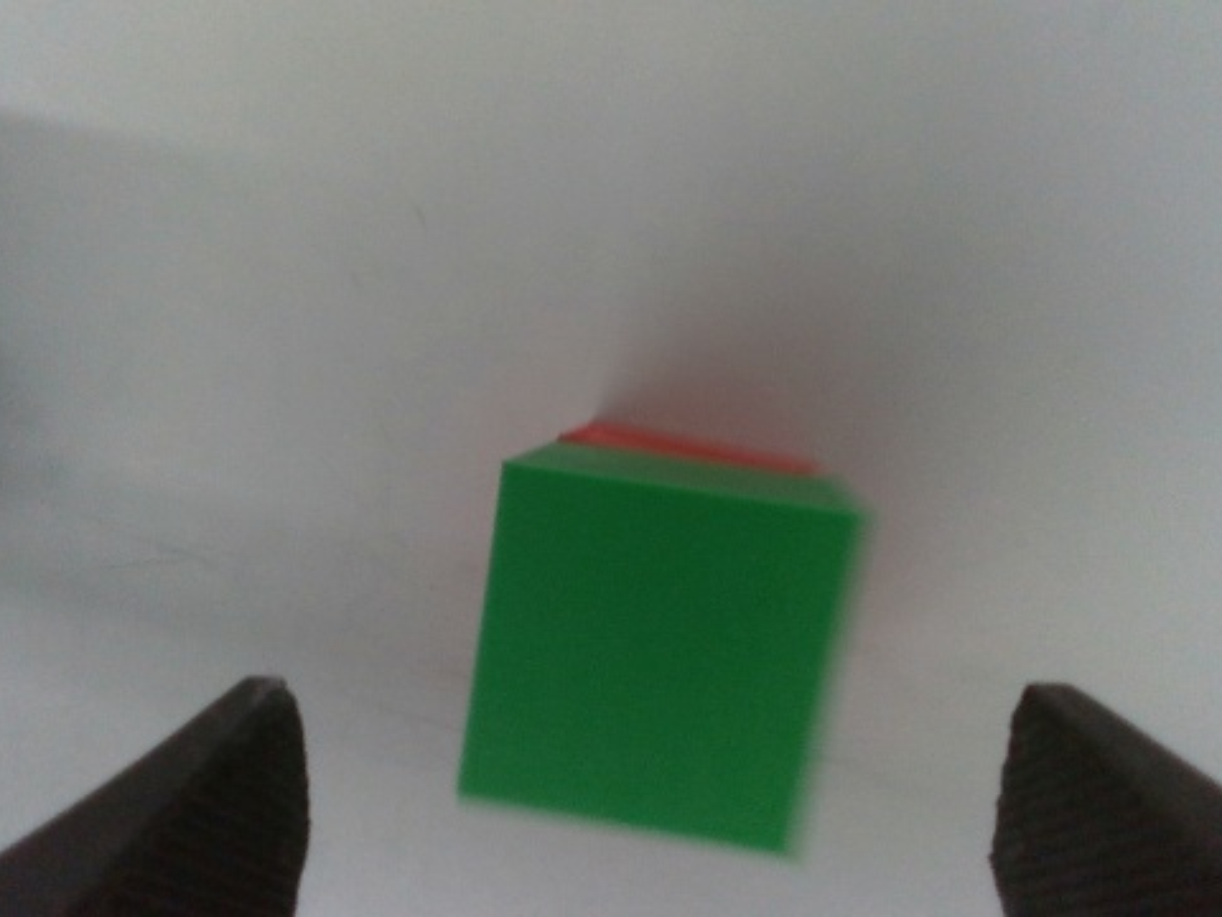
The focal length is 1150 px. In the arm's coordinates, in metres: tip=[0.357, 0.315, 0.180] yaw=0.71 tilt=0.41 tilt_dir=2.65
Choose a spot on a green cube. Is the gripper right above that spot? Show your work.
Green cube: at (670, 559)
Going straight down, the gripper lands at: (690, 678)
Error right in the picture ≈ -0.003 m
Error up in the picture ≈ 0.017 m
Picture right, in the arm's axes = (cos(yaw), sin(yaw)) = (cos(0.71), sin(0.71)) = (0.758, 0.652)
Picture up, in the arm's axes = (-sin(yaw), cos(yaw)) = (-0.652, 0.758)
Move = error right × picture right + error up × picture up = -0.003 × (0.758, 0.652) + 0.017 × (-0.652, 0.758) = (-0.013, 0.011) m
Goal = tip + move = (0.357, 0.315) + (-0.013, 0.011) = (0.344, 0.326) m
Distance to move = √((-0.013)² + 0.011²) = 0.017 m
Lined up (within 0.02 m)? 0.017 < 0.02, so yes
